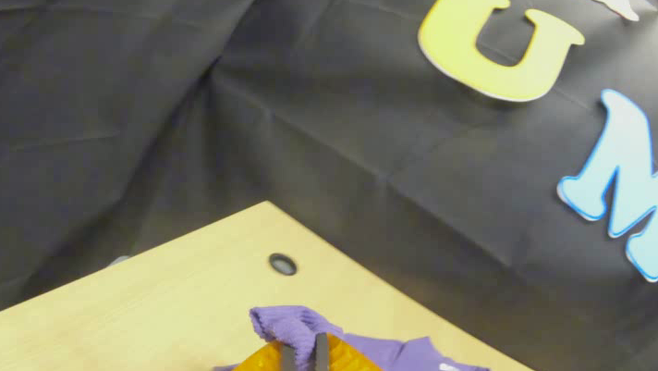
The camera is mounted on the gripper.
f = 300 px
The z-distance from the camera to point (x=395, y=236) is 61.1 centimeters.
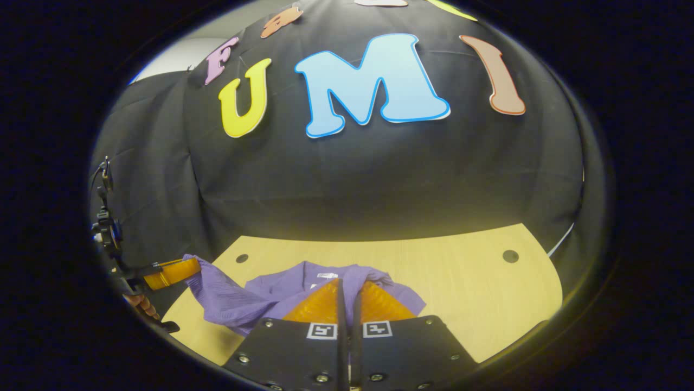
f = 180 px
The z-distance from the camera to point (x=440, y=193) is 37.0 centimeters.
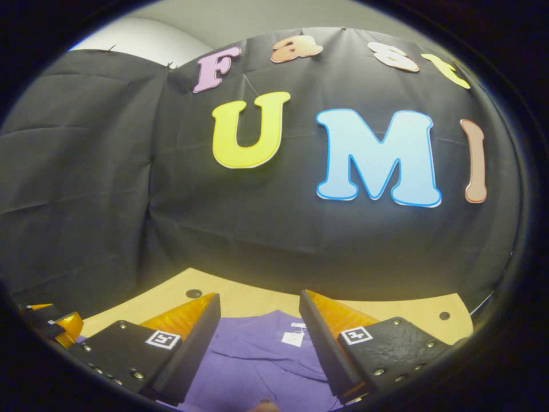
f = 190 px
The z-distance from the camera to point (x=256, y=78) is 51.8 centimeters.
